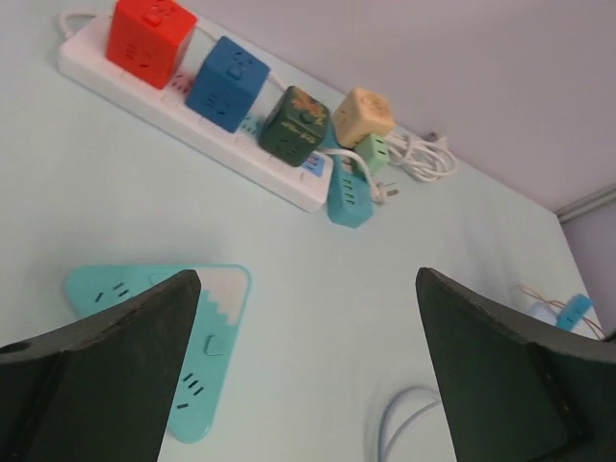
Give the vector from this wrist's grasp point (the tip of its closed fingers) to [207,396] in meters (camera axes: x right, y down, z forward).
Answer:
(-0.073, 0.105, 0.122)

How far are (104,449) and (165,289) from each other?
47 mm

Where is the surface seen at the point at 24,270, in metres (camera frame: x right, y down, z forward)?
(-0.207, 0.032, 0.270)

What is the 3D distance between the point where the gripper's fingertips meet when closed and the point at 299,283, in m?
0.26

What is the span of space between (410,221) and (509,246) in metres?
0.26

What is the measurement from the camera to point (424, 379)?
43.7 centimetres

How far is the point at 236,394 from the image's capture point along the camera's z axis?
0.31 m

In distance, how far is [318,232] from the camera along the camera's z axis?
17.72 inches

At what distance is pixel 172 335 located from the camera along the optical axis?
0.403 ft

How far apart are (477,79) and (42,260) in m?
0.62

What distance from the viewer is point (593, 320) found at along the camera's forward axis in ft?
2.50

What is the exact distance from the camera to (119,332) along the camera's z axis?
8.9cm

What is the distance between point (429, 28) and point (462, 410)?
551mm

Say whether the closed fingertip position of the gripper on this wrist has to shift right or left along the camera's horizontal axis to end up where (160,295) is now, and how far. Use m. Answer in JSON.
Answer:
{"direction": "left", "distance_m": 0.044}

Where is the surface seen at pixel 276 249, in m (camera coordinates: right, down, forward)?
(-0.037, 0.024, 0.405)

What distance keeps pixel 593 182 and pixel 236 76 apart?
83.7 cm

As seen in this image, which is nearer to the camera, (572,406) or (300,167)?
(572,406)

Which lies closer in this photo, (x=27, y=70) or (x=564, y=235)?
(x=27, y=70)

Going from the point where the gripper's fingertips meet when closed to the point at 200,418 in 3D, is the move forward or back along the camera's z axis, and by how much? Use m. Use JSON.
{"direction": "forward", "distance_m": 0.118}

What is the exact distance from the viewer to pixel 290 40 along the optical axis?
1.804ft

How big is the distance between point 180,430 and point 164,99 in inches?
11.80

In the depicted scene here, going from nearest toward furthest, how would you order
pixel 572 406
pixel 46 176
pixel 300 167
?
1. pixel 572 406
2. pixel 46 176
3. pixel 300 167

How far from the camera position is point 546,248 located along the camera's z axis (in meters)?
0.79

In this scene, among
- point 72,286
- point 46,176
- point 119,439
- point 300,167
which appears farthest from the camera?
point 300,167

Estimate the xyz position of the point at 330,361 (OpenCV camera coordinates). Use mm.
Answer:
(20, 135, 378)

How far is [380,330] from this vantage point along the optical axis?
1.424 feet

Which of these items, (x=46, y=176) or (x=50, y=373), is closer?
(x=50, y=373)
